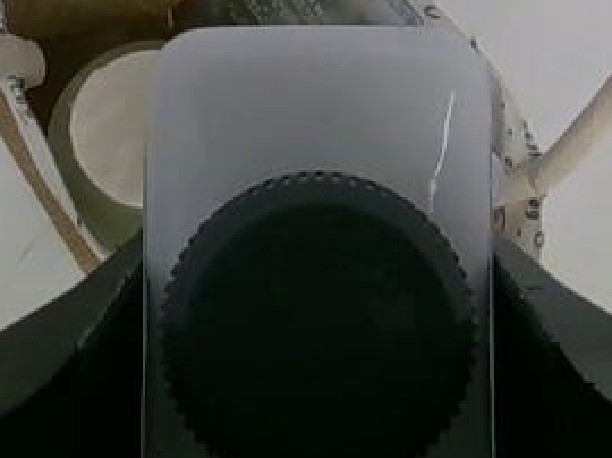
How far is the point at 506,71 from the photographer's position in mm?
446

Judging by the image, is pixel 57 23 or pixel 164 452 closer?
pixel 164 452

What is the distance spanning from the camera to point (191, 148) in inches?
4.40

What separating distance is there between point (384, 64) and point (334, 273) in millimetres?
30

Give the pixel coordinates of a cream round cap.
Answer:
[103, 148]

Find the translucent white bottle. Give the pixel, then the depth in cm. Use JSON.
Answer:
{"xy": [300, 114], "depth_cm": 11.1}

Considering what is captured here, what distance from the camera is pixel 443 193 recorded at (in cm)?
11.2

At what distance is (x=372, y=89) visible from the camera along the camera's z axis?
0.366 ft

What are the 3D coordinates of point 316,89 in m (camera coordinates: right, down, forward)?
(0.001, -0.018, 0.111)

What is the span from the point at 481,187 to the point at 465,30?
0.346 m

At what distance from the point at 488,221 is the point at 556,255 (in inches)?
13.81

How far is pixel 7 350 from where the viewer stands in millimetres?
95

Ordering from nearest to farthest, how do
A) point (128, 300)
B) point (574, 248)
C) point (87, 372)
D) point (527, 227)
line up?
point (87, 372)
point (128, 300)
point (527, 227)
point (574, 248)

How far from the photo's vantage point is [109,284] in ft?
0.378

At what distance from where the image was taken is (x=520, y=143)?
0.890 ft

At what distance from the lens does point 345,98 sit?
11.1 centimetres

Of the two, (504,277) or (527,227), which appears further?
(527,227)

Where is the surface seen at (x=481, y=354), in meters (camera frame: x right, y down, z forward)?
(0.022, 0.016, 0.114)
